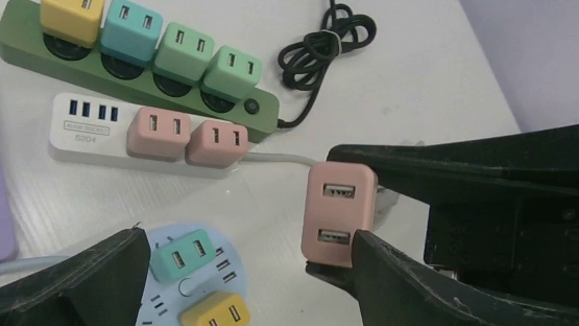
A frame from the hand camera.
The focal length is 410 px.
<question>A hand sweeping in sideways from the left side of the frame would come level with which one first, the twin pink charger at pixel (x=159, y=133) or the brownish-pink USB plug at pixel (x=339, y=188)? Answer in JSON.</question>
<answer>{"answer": "the twin pink charger"}</answer>
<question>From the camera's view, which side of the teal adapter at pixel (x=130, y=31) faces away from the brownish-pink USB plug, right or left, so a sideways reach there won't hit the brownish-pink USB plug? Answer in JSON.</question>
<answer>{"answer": "left"}</answer>
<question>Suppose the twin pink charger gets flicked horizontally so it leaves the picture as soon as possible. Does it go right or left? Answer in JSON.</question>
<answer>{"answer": "left"}</answer>
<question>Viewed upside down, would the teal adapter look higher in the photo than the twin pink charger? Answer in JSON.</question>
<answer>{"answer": "no"}</answer>
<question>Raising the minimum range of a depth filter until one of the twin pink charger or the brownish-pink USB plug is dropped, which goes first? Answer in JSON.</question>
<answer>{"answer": "the brownish-pink USB plug"}</answer>
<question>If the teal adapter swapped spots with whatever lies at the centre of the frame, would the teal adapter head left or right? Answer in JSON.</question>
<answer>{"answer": "right"}</answer>
